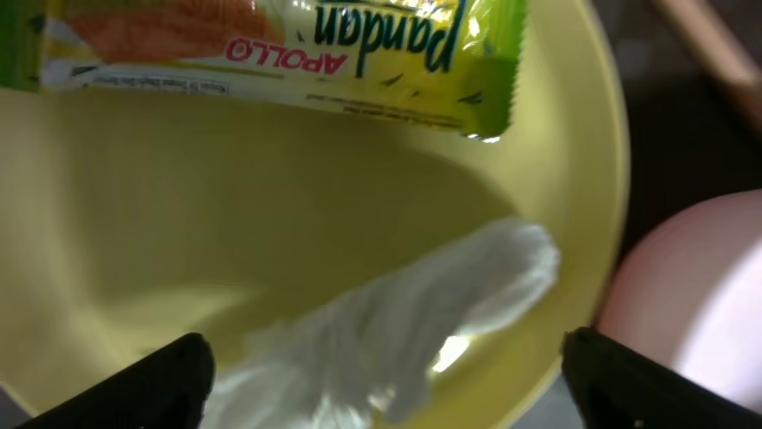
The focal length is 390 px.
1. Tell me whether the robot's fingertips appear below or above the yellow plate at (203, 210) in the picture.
Below
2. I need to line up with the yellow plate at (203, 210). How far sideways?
Left 57 mm
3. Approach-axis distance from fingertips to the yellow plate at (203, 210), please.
Approx. 40 mm
